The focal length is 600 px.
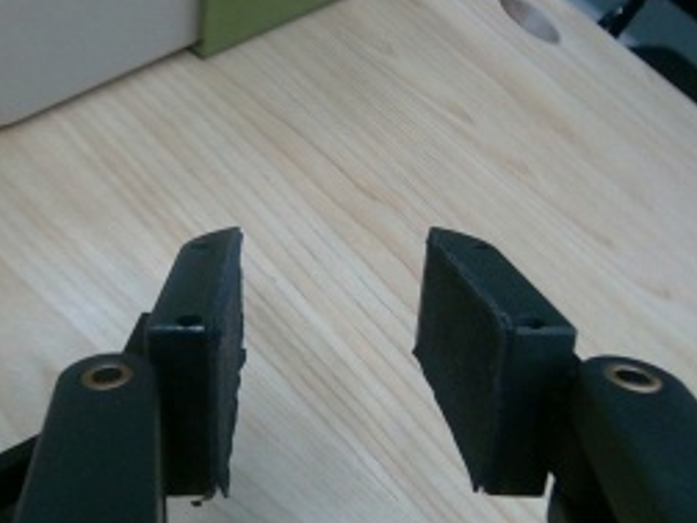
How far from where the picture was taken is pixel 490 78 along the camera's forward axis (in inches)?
12.81

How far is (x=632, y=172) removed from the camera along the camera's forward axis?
13.43 inches

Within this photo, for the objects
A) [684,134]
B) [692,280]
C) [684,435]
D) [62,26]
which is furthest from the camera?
[684,134]

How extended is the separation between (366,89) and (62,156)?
0.455 feet

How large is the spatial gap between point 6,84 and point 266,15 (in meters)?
0.118

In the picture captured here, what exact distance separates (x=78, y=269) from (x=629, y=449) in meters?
0.128

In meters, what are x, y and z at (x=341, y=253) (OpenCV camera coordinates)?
(-0.003, -0.003, 0.196)

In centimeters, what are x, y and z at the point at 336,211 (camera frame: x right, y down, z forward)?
(-0.5, -1.7, 20.6)

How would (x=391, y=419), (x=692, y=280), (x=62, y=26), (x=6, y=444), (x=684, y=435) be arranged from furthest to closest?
1. (x=692, y=280)
2. (x=391, y=419)
3. (x=62, y=26)
4. (x=6, y=444)
5. (x=684, y=435)

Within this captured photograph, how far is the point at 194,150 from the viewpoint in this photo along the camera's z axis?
18.9cm

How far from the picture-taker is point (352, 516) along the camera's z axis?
0.148 m

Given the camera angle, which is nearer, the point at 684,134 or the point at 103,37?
the point at 103,37

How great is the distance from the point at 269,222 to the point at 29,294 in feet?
0.249

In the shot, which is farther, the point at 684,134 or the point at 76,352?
the point at 684,134

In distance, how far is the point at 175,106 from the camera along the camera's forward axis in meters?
0.195

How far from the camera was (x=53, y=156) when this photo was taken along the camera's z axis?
16.0 cm

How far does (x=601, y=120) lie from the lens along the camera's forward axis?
1.195 feet

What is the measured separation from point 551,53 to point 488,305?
13.98 inches

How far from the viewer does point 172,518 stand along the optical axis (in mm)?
126

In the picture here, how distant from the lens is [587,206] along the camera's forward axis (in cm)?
29.6

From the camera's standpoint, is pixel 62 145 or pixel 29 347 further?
pixel 62 145

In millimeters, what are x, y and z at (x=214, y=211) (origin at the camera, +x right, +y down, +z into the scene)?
(-41, -15, 179)

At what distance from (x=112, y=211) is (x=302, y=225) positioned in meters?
0.061
